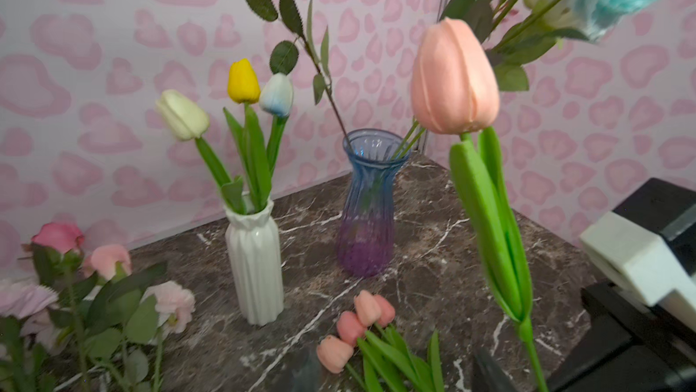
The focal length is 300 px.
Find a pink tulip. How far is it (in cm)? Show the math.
Pixel: (453, 81)
Edges: (411, 84), (491, 68)
Apparent size = √((491 − 411)² + (84 − 68)²) = 82 px
Real size ≈ 3.3 cm
Depth = focal length × real size / apparent size = 300 × 3.3 / 82 = 12.1 cm
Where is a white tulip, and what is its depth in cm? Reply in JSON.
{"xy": [185, 118], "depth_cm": 26.6}
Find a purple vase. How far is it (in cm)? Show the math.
Pixel: (365, 236)
Edges: (369, 276), (377, 129)
Apparent size = √((377 − 369)² + (276 − 129)²) = 147 px
Real size ≈ 23.4 cm
Depth = focal length × real size / apparent size = 300 × 23.4 / 147 = 47.8 cm
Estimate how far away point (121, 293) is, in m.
0.38
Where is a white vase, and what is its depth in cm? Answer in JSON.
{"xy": [253, 230], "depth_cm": 34.8}
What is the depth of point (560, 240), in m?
0.69
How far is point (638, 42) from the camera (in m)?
0.56
